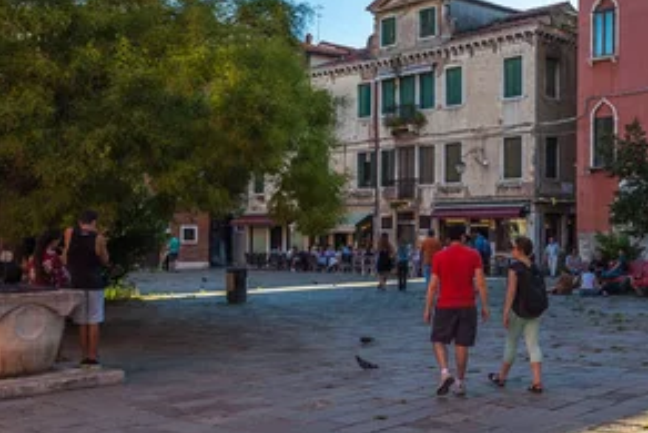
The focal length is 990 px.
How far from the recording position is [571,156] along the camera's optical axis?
118 ft

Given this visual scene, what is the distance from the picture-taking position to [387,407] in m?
8.19

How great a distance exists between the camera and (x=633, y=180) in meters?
23.9

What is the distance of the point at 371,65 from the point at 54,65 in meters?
31.6

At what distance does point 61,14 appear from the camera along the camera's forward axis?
10888 mm

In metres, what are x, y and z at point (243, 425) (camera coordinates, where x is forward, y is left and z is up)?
(7.53, 0.59, -1.54)

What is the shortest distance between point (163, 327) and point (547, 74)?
78.3 feet

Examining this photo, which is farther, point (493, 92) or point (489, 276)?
point (493, 92)

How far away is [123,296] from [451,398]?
13458 mm

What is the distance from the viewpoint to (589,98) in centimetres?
3322

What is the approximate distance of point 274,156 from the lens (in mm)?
12748

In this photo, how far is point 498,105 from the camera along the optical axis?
36.5m

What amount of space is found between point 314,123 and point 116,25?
541 cm

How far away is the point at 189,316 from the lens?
57.3 feet

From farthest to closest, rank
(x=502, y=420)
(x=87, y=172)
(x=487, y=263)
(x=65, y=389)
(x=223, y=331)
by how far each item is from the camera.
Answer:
(x=487, y=263) → (x=223, y=331) → (x=87, y=172) → (x=65, y=389) → (x=502, y=420)

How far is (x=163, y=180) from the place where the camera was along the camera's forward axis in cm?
1173

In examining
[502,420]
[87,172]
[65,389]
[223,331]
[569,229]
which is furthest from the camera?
[569,229]

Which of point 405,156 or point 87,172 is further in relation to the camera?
point 405,156

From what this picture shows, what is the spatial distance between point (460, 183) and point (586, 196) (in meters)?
5.98

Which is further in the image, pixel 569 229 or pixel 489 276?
pixel 569 229

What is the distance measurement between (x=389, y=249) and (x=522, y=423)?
759 inches

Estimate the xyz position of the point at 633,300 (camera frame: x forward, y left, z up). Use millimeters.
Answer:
(21144, -6673, -1815)

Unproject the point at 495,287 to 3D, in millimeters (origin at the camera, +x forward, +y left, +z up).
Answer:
(25434, -4436, -1819)
